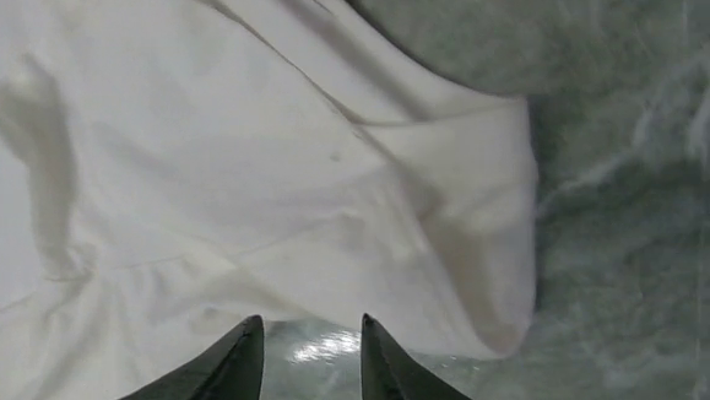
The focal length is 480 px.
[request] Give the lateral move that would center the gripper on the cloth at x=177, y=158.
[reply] Maybe 7.2cm left.
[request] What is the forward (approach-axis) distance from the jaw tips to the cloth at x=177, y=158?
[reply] About 11.9cm along the axis.
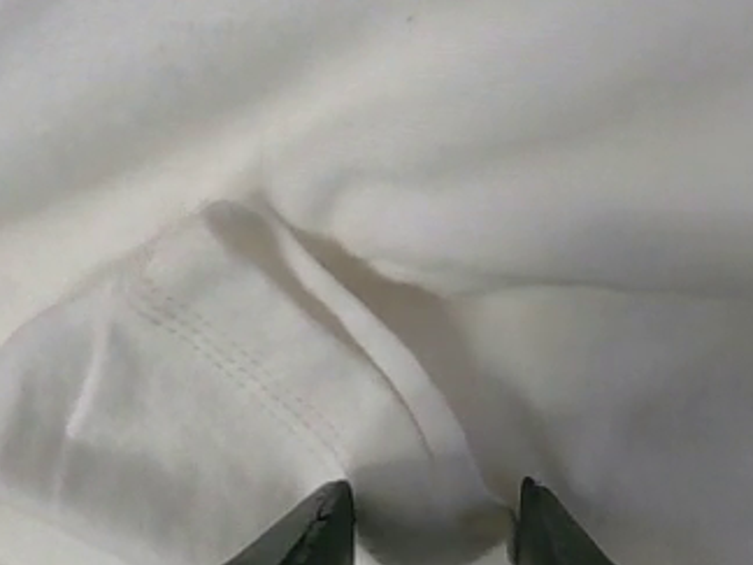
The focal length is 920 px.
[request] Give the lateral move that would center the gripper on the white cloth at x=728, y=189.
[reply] Maybe 4.1cm right.
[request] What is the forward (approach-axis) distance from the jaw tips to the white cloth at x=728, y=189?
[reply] About 1.9cm along the axis.
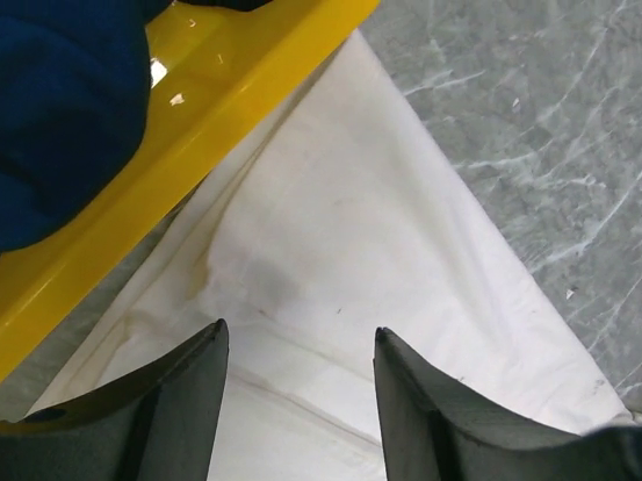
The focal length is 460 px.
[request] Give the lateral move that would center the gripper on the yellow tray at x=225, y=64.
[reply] Maybe 2.3cm left.
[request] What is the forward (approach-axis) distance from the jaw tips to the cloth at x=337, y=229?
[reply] About 8.3cm along the axis.
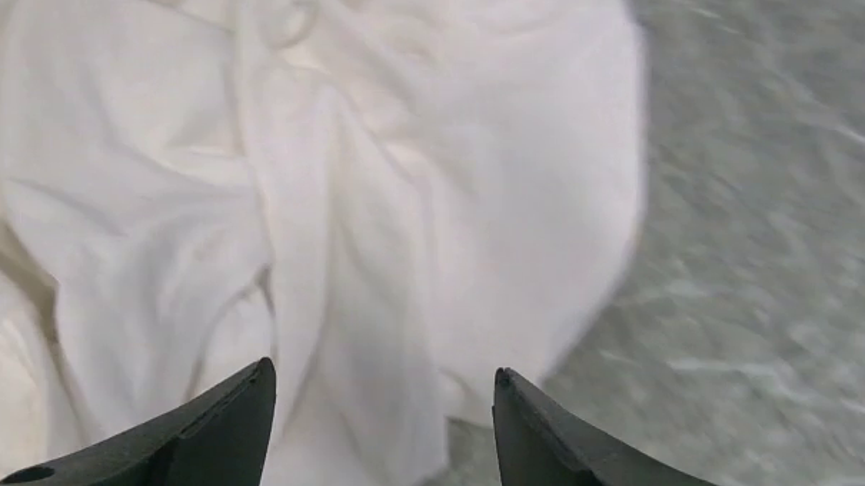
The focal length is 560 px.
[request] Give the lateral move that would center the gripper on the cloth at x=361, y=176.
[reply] Maybe 1.2cm left.
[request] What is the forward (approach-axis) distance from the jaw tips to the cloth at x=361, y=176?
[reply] About 9.3cm along the axis.
